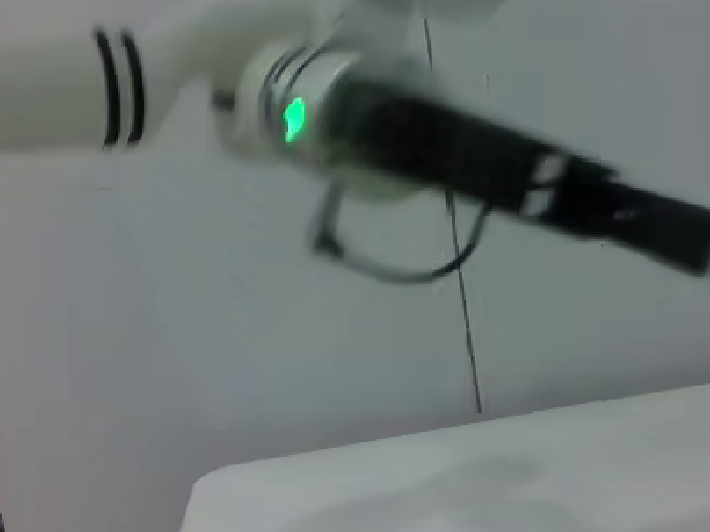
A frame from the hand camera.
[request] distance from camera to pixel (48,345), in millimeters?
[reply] Pixel (48,345) sits about 803 mm away.
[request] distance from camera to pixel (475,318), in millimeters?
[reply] Pixel (475,318) sits about 808 mm away.
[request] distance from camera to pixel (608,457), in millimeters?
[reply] Pixel (608,457) sits about 720 mm away.
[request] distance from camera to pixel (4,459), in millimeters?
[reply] Pixel (4,459) sits about 824 mm away.
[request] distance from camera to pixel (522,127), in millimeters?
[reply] Pixel (522,127) sits about 778 mm away.
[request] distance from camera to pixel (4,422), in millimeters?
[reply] Pixel (4,422) sits about 816 mm away.
